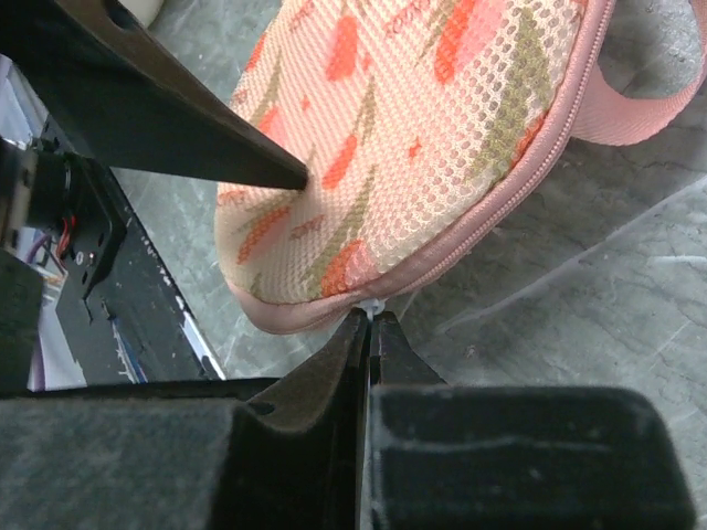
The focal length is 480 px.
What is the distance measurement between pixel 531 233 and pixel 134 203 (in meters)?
0.292

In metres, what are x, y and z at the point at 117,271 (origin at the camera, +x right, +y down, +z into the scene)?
(-0.168, 0.004, 0.355)

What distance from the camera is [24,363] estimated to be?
143 millimetres

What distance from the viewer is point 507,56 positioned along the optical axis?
112 millimetres

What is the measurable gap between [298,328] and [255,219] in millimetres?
56

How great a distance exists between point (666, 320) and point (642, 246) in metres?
0.022

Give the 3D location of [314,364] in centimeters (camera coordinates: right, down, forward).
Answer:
(-0.8, 2.0, 9.8)

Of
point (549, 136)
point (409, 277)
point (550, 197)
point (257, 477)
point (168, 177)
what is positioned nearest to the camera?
point (257, 477)

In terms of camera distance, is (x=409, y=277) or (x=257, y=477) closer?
(x=257, y=477)

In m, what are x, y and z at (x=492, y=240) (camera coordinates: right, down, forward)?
(0.049, -0.009, 0.167)

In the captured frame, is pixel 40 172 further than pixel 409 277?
Yes

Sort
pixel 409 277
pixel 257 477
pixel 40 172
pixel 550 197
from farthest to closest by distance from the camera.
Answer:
pixel 40 172
pixel 550 197
pixel 409 277
pixel 257 477

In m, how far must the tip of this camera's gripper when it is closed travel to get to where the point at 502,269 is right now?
0.050

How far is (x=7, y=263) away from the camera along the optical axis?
0.134 metres

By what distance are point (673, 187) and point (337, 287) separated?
10.1cm

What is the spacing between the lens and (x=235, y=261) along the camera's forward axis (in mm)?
182

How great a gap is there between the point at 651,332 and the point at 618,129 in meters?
0.059

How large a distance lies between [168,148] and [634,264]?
0.487ft

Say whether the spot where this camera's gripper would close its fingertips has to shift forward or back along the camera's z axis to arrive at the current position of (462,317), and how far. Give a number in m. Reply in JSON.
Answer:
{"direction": "forward", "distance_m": 0.023}

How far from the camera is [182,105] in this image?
0.135 m

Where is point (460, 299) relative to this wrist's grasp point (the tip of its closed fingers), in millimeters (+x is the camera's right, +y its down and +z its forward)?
(33, -5, 24)

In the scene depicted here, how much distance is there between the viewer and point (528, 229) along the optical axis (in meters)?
0.158

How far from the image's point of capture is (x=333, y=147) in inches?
6.32

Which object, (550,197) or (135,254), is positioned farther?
(135,254)

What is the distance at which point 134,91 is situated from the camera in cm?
13.0

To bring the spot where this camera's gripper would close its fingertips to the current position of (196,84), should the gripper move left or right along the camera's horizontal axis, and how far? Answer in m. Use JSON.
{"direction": "left", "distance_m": 0.051}

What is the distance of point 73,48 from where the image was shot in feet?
0.381
